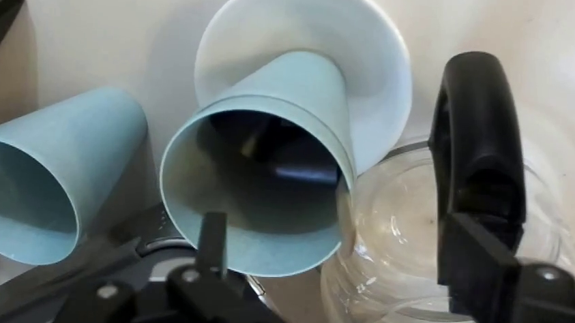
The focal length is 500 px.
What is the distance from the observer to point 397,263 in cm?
38.9

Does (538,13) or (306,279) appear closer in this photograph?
(538,13)

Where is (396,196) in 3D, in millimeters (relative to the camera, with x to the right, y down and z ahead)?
(78, 26, 369)

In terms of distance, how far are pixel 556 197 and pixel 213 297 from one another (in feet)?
1.021

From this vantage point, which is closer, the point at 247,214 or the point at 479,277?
the point at 479,277

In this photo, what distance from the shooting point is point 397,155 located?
0.351 metres

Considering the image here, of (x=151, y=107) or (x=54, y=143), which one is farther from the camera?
(x=151, y=107)

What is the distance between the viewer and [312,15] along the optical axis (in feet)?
1.003

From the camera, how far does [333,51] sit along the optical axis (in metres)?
0.322

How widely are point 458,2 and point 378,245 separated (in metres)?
0.179

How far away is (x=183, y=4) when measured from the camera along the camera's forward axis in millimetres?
339

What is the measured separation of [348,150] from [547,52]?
0.160 m

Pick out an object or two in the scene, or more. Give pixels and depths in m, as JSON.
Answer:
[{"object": "flat spoon", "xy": [346, 219], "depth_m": 0.223}, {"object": "mint-green cup", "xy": [273, 257], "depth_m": 0.246}, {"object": "white bowl", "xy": [376, 78], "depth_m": 0.317}]

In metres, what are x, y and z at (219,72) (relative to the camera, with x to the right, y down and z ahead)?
(-0.044, -0.058, 0.323)

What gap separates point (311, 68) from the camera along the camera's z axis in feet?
0.930

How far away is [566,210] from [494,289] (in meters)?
0.257

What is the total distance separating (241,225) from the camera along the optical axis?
263mm

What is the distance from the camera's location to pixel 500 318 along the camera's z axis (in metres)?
0.132
